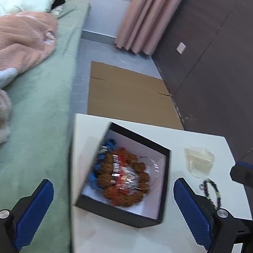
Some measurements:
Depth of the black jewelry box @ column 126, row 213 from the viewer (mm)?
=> About 166 mm
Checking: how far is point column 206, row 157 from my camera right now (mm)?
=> About 323 mm
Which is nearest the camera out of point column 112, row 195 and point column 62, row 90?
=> Point column 112, row 195
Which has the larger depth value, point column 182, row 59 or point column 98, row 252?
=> Point column 182, row 59
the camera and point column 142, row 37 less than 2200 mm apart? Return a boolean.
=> True
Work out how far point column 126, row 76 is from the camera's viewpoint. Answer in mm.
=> About 1304 mm
